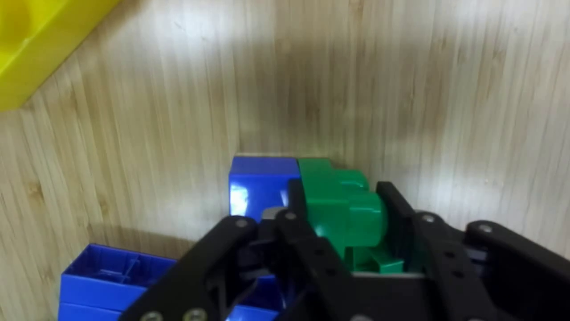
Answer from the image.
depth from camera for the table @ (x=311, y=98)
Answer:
184 mm.
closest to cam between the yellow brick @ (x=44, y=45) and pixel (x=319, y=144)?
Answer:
The yellow brick @ (x=44, y=45).
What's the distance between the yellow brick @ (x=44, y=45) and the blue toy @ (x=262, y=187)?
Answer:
120 mm.
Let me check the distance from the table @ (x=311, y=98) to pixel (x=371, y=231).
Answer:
80 mm.
